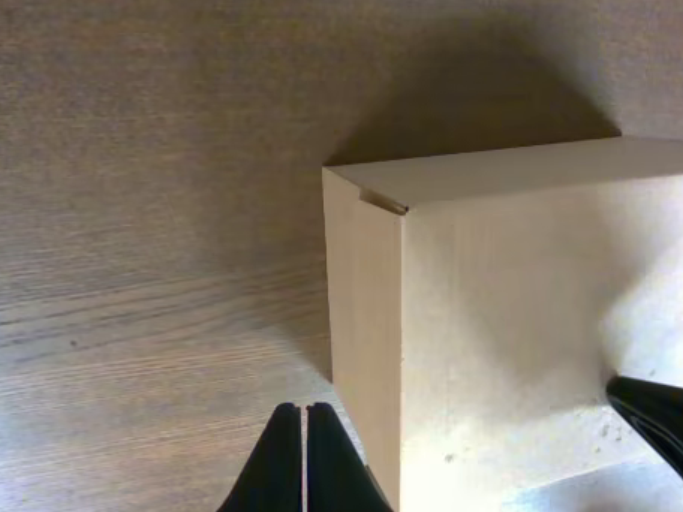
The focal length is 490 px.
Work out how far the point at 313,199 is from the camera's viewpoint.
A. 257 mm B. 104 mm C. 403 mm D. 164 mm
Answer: A.
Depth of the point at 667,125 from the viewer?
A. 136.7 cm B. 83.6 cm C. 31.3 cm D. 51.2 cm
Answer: C.
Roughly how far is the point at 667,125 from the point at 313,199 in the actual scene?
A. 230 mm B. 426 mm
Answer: A.
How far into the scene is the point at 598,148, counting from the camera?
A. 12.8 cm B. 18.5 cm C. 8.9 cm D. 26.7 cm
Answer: D.
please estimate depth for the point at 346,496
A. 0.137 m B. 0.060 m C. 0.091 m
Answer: B.
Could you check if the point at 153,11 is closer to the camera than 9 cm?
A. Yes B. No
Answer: B.
